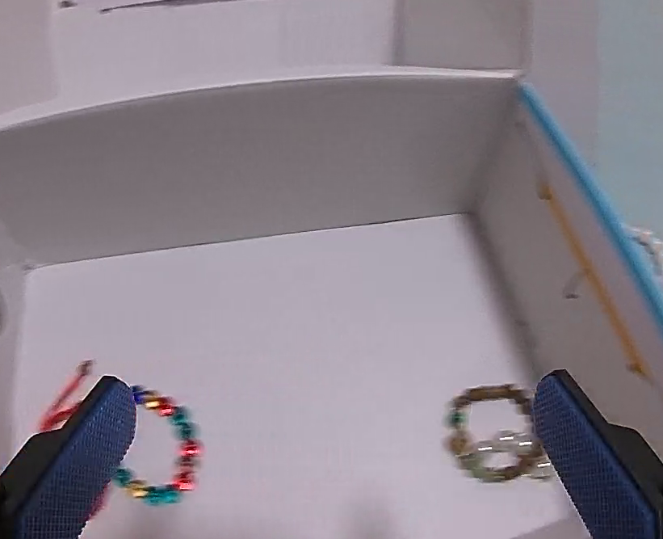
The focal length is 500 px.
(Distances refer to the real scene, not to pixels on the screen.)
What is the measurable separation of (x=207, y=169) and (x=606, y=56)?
578 mm

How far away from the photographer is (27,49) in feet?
1.067

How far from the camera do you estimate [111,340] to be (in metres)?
0.281

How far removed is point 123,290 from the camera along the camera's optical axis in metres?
0.301

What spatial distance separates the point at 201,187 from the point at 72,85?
24.7cm

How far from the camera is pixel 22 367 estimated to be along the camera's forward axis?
265mm

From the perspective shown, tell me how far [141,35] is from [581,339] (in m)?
0.435

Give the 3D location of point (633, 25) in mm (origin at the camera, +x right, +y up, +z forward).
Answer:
(507, 402, 646)

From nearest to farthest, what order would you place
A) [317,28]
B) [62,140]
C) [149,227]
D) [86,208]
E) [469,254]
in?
[62,140] < [86,208] < [149,227] < [469,254] < [317,28]

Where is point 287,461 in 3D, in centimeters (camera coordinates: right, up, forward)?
(-2.4, -10.2, 25.0)

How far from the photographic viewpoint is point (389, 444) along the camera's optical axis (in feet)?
0.845

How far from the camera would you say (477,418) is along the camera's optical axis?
26.7 cm

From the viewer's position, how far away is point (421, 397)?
274 mm

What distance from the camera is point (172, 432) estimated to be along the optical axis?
252 millimetres

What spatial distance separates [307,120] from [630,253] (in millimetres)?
177

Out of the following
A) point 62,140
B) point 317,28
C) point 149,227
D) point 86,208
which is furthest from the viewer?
point 317,28

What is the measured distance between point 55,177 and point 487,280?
0.278m

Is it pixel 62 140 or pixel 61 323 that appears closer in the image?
pixel 62 140

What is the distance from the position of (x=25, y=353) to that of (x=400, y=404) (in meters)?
0.234

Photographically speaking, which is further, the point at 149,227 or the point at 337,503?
the point at 149,227

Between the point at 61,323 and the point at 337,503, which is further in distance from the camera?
the point at 61,323

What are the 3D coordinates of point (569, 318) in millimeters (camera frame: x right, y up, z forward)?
(130, -28, 249)

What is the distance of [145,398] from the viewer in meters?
0.260
